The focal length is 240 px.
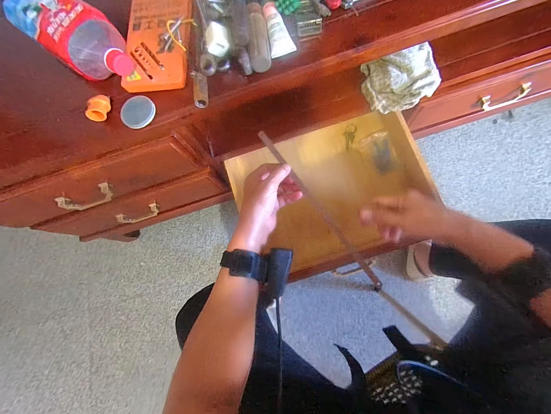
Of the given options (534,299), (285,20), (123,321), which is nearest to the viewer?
(534,299)

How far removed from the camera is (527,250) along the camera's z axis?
276 mm

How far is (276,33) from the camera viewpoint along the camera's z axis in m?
0.356

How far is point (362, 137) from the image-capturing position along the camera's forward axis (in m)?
0.650

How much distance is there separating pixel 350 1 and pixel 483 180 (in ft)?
2.503

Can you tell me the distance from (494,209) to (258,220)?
2.795ft

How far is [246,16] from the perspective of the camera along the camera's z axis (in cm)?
34.6

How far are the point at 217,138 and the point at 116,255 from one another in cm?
67.1

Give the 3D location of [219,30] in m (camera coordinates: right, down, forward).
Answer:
(-0.080, -0.252, 0.346)

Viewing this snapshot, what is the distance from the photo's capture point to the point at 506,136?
0.834m

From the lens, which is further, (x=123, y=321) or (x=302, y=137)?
(x=123, y=321)

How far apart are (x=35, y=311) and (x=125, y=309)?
0.347 metres

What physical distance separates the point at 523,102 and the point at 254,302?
96.7 cm

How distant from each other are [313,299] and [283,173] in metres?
0.556

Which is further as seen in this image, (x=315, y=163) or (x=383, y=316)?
(x=383, y=316)

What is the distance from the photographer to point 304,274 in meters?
0.510

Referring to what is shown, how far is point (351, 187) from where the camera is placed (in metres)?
0.646

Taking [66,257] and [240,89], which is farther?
[66,257]

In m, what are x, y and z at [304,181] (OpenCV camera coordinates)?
(0.080, -0.070, 0.677)

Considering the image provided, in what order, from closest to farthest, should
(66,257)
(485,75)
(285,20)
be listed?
(285,20), (485,75), (66,257)

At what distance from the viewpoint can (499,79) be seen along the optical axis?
21.10 inches

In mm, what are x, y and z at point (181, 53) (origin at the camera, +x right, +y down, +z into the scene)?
(-146, -237, 374)

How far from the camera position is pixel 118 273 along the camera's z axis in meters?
0.882
